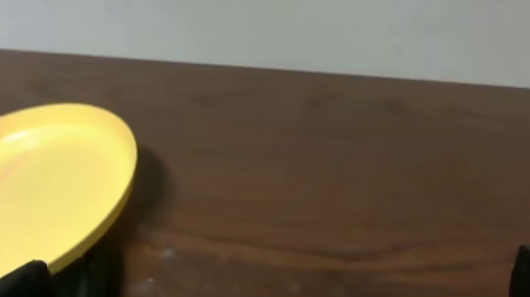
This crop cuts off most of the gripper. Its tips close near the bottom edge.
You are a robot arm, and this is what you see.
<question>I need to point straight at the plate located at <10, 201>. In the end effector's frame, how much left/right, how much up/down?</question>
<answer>You'd move 19.5 centimetres left and 12.4 centimetres down.</answer>
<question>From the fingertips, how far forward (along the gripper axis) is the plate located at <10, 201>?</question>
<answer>The plate located at <10, 201> is 21.4 centimetres ahead.</answer>
